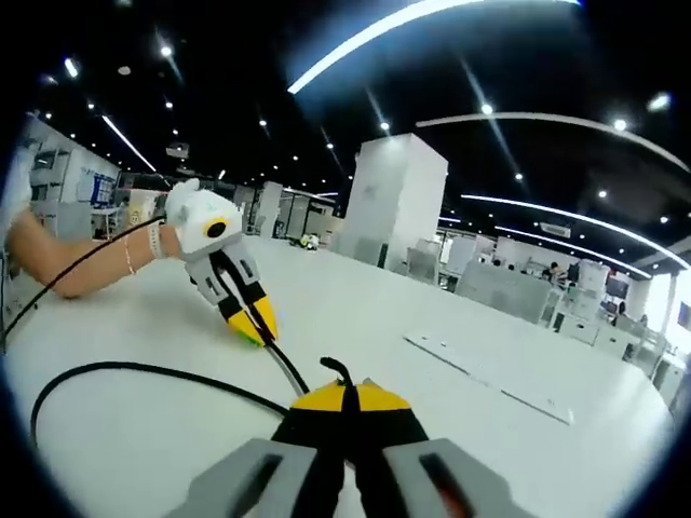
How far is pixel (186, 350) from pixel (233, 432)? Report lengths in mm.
About 117 millimeters.
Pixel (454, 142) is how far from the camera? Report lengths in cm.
About 302 centimeters.
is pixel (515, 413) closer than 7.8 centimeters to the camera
No.
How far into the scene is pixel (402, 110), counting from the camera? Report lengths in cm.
About 261 centimeters.
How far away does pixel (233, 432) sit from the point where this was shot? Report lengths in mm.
About 115 millimeters.
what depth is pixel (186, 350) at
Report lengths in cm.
About 18 centimeters.
